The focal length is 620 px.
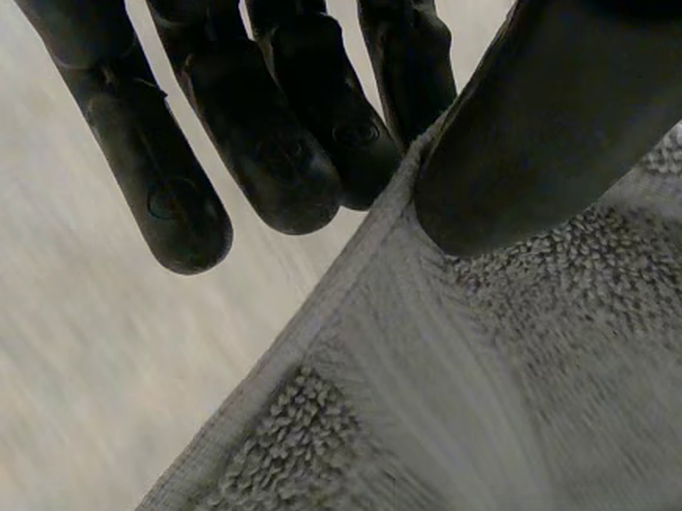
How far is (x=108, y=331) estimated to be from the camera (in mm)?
552

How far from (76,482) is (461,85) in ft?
1.879

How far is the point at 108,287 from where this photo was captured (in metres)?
0.553

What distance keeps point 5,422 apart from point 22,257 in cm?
13.7

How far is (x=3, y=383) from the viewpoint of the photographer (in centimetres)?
51.7

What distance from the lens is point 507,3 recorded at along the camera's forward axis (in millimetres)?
753

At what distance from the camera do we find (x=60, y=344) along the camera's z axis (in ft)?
1.757

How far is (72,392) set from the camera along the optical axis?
538mm

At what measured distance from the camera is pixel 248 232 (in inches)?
23.92

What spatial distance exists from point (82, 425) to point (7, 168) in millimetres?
227

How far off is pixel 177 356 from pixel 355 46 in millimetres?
369

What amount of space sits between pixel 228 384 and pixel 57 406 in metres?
0.147

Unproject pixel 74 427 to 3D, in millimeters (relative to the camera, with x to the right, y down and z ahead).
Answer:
(-228, 148, 537)

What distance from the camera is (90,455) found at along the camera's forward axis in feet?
1.776

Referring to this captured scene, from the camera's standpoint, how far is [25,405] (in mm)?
523

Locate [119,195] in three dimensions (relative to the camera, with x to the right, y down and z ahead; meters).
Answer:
(-0.197, -0.054, 0.560)

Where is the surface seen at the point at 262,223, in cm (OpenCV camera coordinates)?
(-7.7, -3.2, 61.3)

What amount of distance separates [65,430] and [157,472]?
0.292 feet
